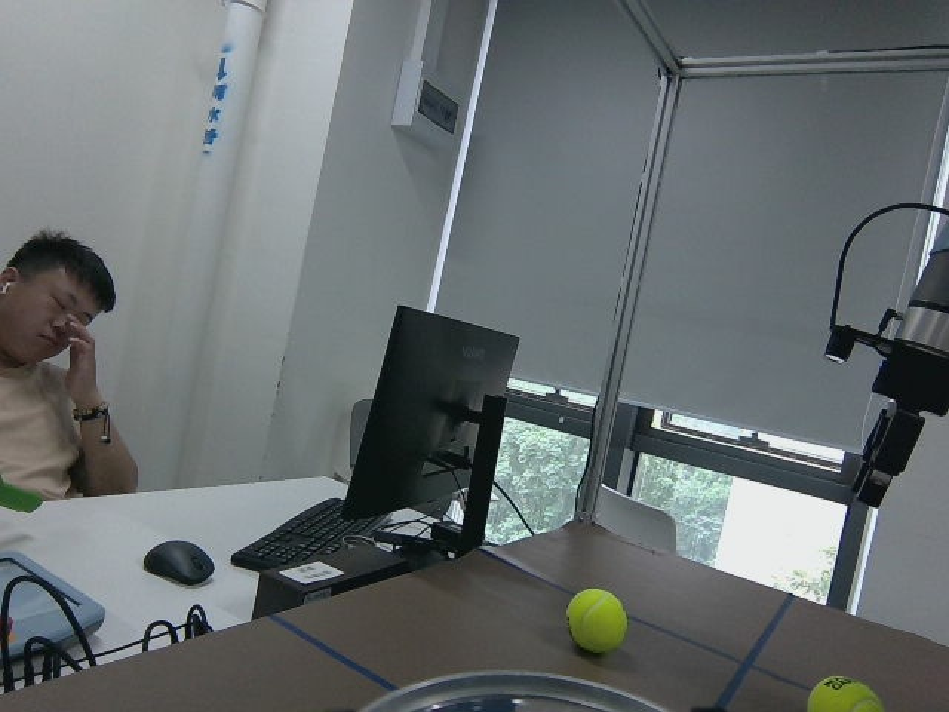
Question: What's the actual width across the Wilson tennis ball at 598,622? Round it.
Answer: Maybe 0.07 meters.

